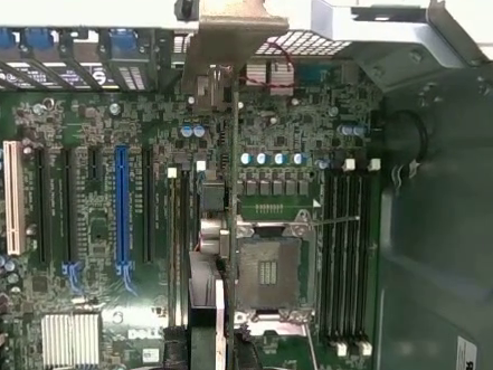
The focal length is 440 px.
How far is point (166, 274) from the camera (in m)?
0.35
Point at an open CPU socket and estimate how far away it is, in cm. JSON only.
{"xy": [272, 266], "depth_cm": 35.3}
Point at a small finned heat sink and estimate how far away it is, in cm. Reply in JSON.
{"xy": [72, 339], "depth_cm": 35.0}
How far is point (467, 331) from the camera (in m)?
0.24
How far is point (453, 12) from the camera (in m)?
0.20
